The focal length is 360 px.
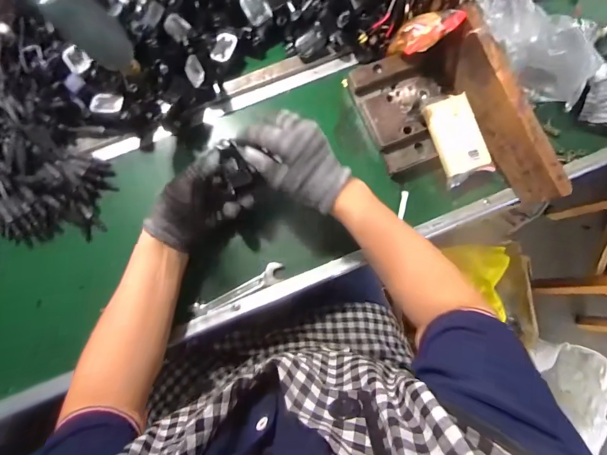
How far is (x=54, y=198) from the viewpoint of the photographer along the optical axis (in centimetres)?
45.7

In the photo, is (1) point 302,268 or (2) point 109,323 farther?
(1) point 302,268

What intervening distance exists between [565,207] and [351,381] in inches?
46.11

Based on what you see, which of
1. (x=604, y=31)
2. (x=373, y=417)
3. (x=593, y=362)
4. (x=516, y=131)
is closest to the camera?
(x=373, y=417)

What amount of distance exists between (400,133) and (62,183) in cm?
43.8

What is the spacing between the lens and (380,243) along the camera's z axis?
0.39 meters

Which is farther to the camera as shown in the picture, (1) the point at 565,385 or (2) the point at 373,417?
(1) the point at 565,385

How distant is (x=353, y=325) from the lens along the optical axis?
52.5 centimetres

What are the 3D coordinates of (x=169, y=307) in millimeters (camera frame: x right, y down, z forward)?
(-153, 91, 405)

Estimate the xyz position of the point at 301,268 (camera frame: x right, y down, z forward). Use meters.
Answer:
(-0.003, 0.055, 0.476)

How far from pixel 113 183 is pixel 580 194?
1.25 metres

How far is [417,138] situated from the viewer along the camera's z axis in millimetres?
482

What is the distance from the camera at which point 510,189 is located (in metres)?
0.48

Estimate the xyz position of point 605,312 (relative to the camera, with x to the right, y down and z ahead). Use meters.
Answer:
(0.871, 0.246, 1.067)

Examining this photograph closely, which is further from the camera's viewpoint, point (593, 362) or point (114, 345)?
point (593, 362)

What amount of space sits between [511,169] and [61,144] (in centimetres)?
58.2

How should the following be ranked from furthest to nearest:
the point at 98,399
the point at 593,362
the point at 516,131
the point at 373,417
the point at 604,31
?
the point at 593,362
the point at 604,31
the point at 516,131
the point at 98,399
the point at 373,417

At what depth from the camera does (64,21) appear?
0.30 metres

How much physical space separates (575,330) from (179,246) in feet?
4.69

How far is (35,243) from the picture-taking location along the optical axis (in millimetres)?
464

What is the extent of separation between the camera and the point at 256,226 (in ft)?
1.54

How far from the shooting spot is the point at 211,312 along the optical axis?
44.8 centimetres

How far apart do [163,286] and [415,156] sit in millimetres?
357
